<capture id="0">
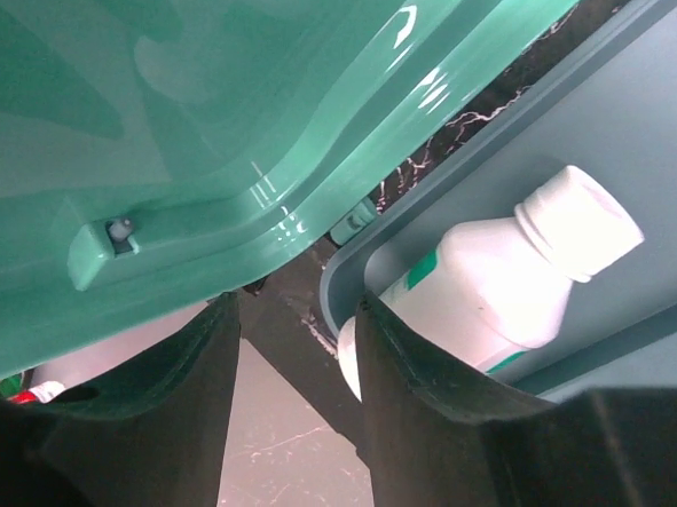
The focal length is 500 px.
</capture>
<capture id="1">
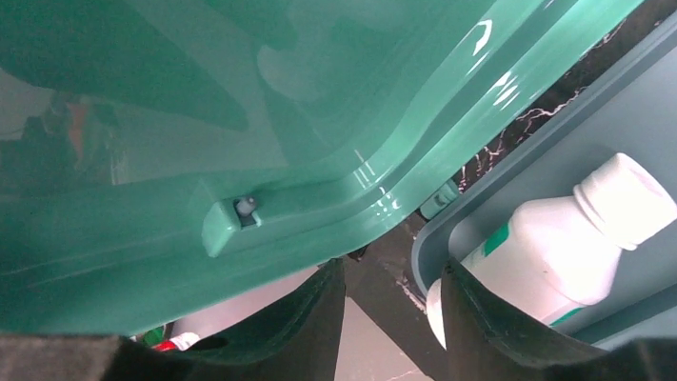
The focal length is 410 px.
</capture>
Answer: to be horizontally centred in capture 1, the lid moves left.
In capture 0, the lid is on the right.
